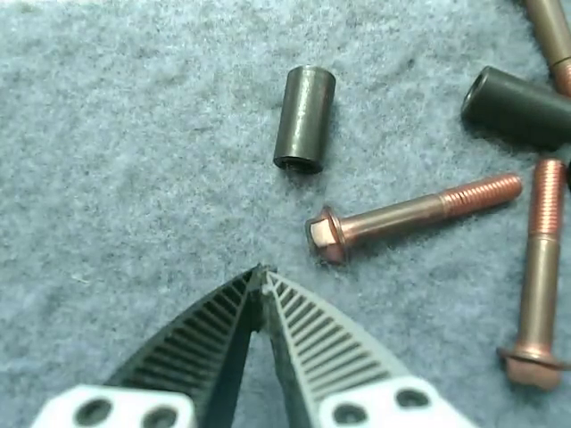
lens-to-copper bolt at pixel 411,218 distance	13.3 centimetres.
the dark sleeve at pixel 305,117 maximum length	3.6 centimetres.
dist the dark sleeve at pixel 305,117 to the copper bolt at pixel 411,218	4.9 centimetres.
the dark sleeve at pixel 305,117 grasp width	1.7 centimetres.
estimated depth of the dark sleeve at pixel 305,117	13.6 centimetres.
